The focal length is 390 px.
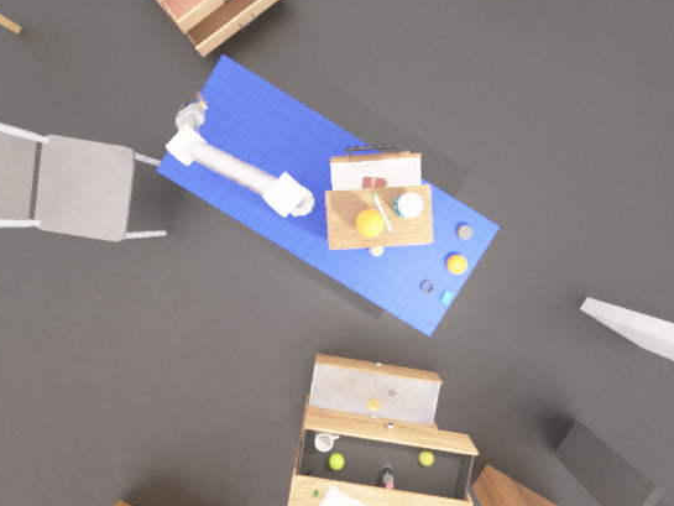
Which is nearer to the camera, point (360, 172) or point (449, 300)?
point (360, 172)

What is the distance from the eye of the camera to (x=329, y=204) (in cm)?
114.7

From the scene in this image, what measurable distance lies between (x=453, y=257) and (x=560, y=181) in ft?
3.971

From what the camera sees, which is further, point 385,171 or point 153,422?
point 153,422

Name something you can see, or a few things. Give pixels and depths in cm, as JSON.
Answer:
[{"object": "can", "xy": [407, 205], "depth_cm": 102.5}]

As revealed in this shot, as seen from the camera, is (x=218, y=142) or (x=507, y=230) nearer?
(x=218, y=142)

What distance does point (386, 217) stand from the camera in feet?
3.769

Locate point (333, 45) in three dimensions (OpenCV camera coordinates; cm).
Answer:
(-2.0, -116.8, 216.7)

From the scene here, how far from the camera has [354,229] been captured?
3.781 feet

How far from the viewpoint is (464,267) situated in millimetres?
1461

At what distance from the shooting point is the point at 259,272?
2.275m

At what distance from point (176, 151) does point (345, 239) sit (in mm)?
570

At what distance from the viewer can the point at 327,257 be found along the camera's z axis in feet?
5.000

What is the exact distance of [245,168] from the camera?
1077 mm

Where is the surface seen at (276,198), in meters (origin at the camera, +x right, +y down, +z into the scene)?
(-0.159, -0.144, 1.017)

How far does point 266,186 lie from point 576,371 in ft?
7.349

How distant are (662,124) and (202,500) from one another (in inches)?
137.81

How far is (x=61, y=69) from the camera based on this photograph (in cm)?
218.9
